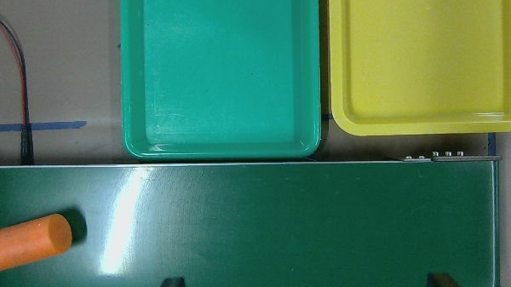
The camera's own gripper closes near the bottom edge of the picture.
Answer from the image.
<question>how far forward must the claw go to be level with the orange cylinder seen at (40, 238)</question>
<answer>27.0 cm.</answer>
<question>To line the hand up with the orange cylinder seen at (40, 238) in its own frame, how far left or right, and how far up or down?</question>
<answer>27.3 cm to the left, 8.1 cm down.</answer>
